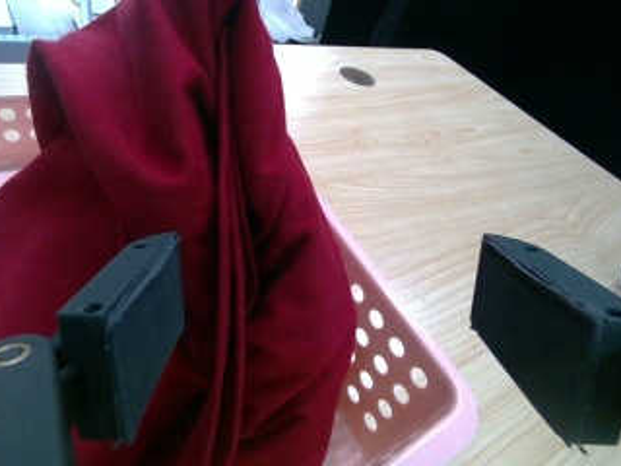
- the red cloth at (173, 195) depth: 10.4cm
